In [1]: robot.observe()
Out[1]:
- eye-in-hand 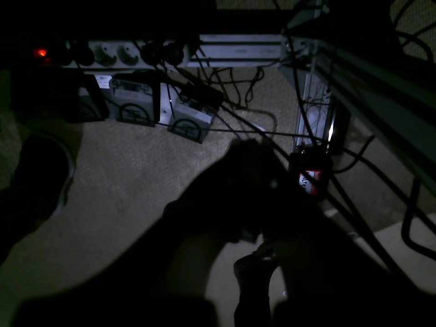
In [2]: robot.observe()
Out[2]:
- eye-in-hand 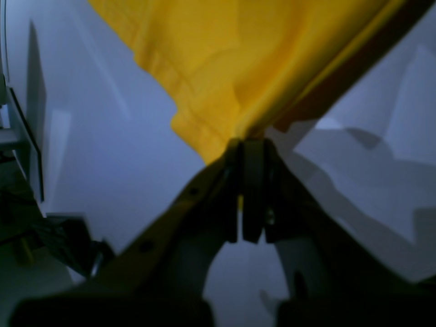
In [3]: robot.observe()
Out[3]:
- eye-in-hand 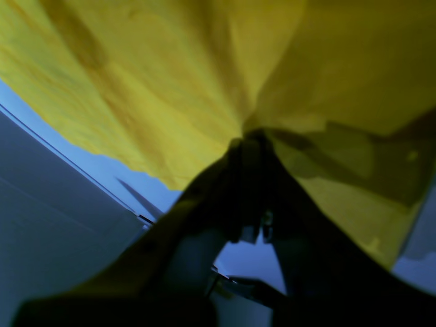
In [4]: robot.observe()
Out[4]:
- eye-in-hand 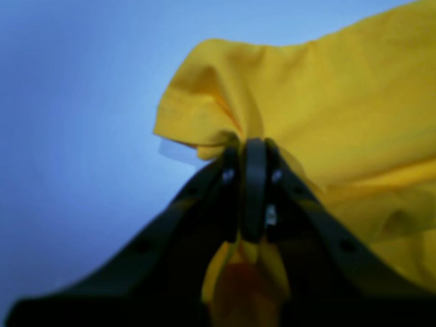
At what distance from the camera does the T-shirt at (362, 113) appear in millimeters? approx. 124 mm
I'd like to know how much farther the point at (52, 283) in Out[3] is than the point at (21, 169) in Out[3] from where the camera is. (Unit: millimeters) approx. 97 mm
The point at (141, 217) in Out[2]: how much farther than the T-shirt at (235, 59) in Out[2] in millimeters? approx. 173 mm
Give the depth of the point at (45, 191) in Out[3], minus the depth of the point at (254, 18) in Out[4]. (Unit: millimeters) 524 mm
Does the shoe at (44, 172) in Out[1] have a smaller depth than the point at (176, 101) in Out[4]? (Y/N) N
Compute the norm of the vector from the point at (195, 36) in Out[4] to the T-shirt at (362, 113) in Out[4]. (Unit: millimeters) approx. 108 mm
